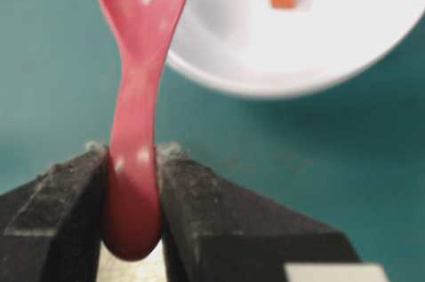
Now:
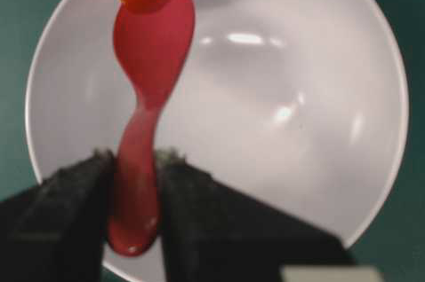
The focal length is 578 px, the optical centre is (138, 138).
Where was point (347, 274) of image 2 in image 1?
on the gripper
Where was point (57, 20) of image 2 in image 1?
out of view
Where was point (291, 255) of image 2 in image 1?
on the gripper
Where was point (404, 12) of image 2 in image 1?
out of view
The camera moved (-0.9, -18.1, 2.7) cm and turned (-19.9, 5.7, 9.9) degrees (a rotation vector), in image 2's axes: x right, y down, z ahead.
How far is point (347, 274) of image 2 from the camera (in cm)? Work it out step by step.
In image 1: it moves with the camera, so can't triangulate
Depth ≈ 8.0 cm
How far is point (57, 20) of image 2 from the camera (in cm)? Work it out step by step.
In image 1: out of view, so can't triangulate
Depth ≈ 20.0 cm
